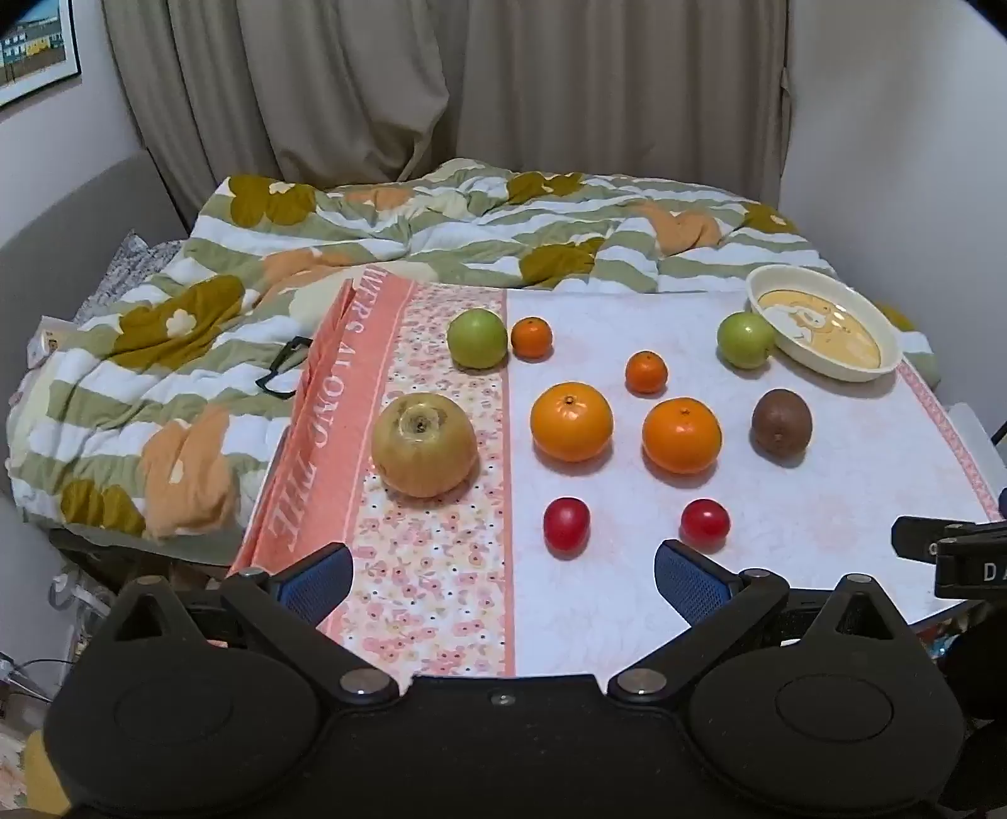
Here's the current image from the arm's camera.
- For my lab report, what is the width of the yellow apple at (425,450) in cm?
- 6.9 cm
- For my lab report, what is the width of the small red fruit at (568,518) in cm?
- 2.9 cm
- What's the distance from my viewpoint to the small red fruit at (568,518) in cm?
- 28.6 cm
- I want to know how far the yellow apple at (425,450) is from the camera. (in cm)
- 29.2 cm
